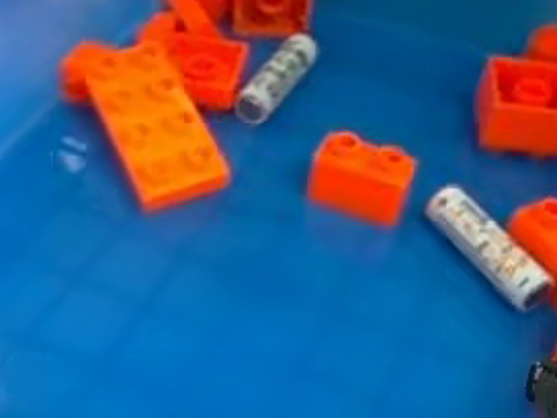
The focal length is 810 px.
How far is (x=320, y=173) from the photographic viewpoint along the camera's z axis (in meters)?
0.266

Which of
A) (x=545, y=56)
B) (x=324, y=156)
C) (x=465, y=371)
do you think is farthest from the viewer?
(x=545, y=56)

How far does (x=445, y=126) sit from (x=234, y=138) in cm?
7.8

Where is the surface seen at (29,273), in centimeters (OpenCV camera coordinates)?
(-7.4, 1.9, 23.5)

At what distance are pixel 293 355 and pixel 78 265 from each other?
0.071 meters

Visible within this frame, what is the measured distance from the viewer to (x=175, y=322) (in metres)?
0.229

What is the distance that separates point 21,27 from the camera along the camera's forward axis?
262mm

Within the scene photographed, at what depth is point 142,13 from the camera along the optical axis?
333 millimetres

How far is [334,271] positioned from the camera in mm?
251

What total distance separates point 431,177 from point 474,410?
0.094 m

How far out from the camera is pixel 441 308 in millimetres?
245

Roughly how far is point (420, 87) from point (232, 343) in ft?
0.474

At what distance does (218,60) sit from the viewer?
12.20 inches

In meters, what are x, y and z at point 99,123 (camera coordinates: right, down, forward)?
(-0.064, -0.030, 0.287)

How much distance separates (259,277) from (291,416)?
0.049 meters

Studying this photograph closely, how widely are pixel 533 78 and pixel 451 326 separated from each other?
0.110 metres

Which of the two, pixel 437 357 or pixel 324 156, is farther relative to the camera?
pixel 324 156

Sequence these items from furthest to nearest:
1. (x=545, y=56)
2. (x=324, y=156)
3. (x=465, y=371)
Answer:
(x=545, y=56) > (x=324, y=156) > (x=465, y=371)

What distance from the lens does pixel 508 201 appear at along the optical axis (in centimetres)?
28.2

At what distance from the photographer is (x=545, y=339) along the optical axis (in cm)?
24.0

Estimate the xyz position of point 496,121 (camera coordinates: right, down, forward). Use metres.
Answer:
(0.073, -0.029, 0.290)

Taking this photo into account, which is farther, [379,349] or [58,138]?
[58,138]

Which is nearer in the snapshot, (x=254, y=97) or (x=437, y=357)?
(x=437, y=357)
